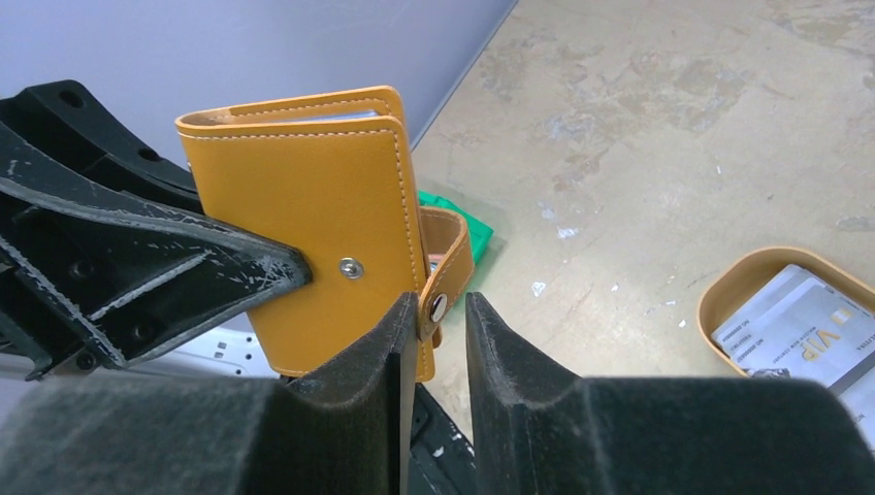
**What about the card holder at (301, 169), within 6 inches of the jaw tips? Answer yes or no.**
Yes.

